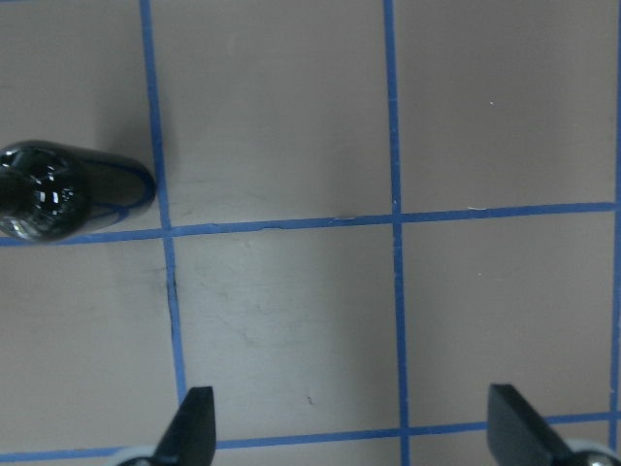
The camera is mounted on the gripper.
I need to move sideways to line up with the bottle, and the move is 18.1 cm to the left.
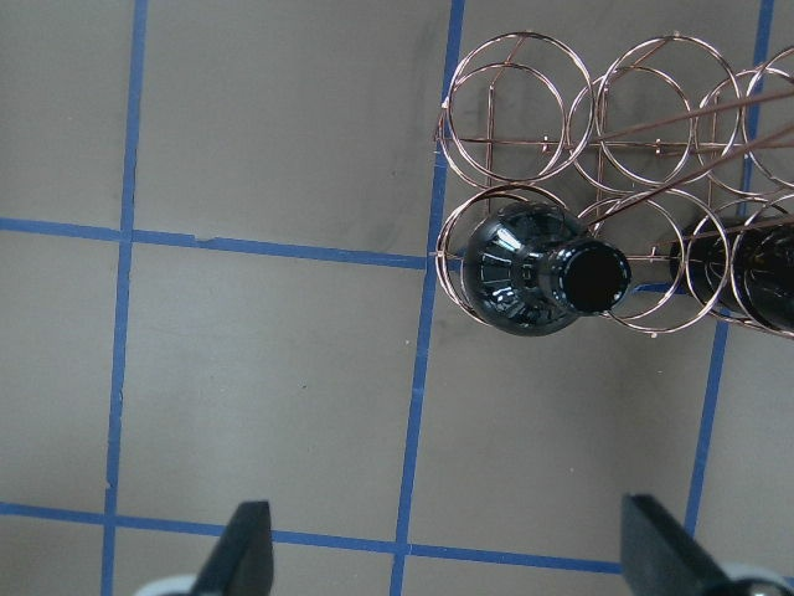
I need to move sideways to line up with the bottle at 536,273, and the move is 4.7 cm to the right.
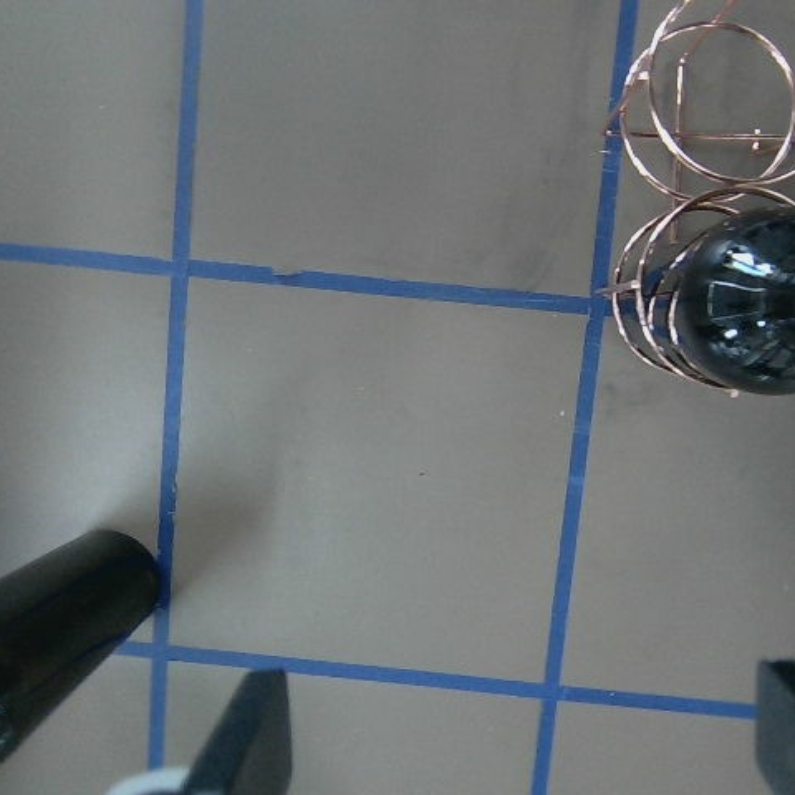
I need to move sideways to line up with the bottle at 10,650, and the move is 20.9 cm to the left.
